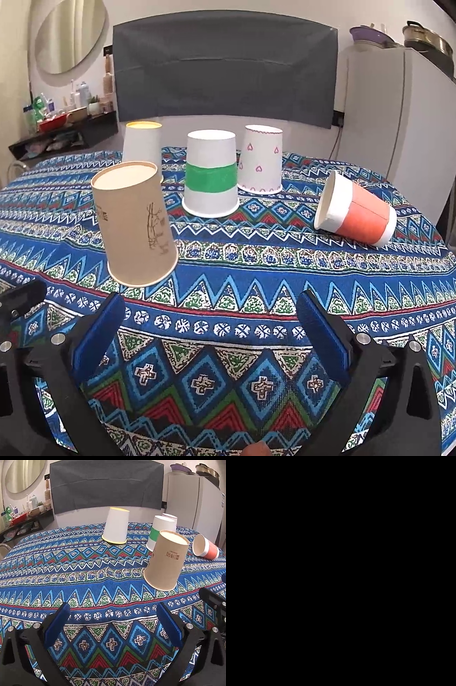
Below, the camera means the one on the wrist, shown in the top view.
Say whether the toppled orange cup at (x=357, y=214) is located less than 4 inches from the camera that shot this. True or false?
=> false
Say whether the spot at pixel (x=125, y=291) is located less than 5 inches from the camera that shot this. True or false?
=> false
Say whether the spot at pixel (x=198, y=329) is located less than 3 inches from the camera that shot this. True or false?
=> false
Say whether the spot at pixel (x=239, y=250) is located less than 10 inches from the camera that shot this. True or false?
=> true
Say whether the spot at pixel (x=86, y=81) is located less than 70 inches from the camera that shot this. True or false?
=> true
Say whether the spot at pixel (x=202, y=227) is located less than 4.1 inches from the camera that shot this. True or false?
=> false
